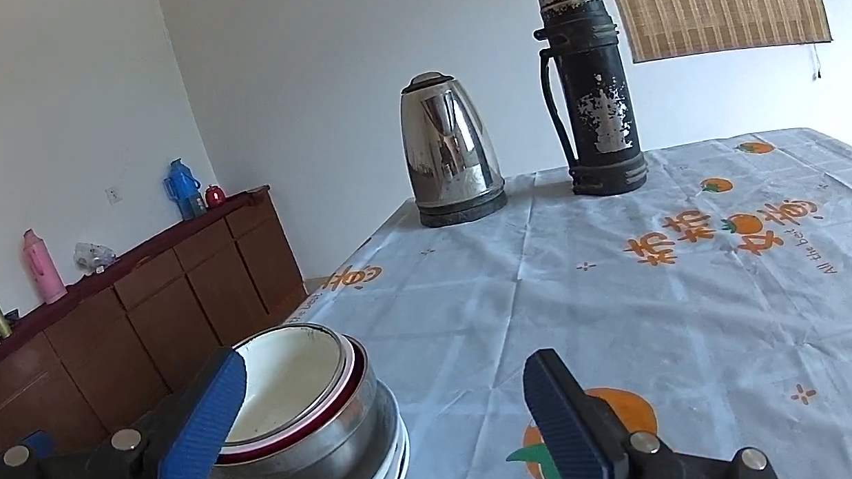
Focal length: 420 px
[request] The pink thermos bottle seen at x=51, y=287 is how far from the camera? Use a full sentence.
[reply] In this image, the depth of the pink thermos bottle seen at x=51, y=287 is roughly 60.6 inches.
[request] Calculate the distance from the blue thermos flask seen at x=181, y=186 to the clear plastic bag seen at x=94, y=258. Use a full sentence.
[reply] Measured point to point, the blue thermos flask seen at x=181, y=186 and the clear plastic bag seen at x=94, y=258 are 29.4 inches apart.
